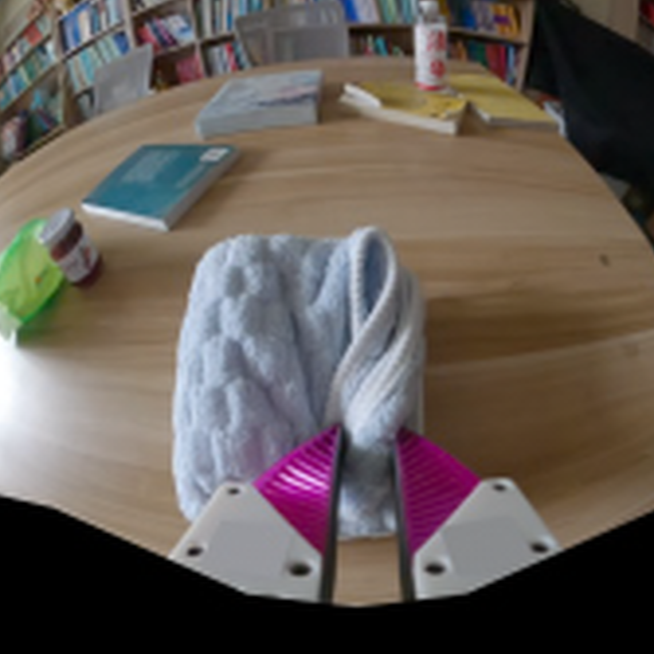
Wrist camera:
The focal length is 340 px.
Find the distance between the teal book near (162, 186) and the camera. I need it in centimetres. about 40.6 centimeters
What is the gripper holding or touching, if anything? A light blue towel
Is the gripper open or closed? The gripper is partly open, with cloth between its fingers.
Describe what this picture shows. A gripper with magenta fingers is at a folded light blue towel on a wooden table, with books, a jar, a green item and a bottle around it and bookshelves behind.
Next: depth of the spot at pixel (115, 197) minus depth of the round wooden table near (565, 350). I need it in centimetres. about 16.6 centimeters
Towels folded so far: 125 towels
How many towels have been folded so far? So far, 125 towels have been folded.
